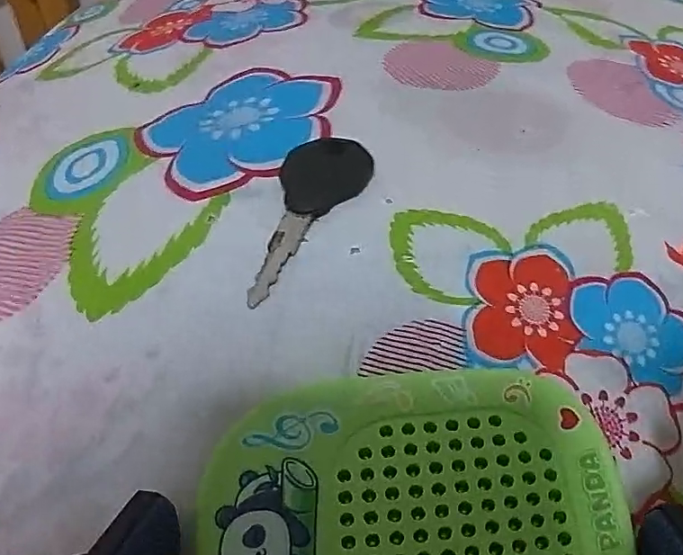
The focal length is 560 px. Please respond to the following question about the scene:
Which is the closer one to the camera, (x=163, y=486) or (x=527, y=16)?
(x=163, y=486)

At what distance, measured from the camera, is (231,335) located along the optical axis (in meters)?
0.146

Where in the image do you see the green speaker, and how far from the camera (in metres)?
[421,536], 0.100 metres

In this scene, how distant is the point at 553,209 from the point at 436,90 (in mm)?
84

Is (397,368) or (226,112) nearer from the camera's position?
(397,368)

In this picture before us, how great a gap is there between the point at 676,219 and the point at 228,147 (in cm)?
16.4

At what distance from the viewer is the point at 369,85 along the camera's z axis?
0.755ft

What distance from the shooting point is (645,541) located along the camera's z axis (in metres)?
0.089

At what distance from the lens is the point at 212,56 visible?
0.269m

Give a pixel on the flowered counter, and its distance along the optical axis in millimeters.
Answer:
(489, 118), 206 millimeters

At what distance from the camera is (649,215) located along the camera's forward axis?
164 millimetres

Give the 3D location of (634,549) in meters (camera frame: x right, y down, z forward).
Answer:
(0.059, 0.054, 0.090)

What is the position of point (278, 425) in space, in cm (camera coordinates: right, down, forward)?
(-1.4, 3.2, 11.8)

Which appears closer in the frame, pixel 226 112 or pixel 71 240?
pixel 71 240

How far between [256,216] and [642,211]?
0.128 m

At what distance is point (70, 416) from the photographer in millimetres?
133

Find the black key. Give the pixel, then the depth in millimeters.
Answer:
[313,203], 173 millimeters

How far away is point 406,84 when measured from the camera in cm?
22.8

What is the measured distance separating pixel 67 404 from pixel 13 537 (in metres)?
0.039

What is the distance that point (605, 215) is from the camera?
0.165 m
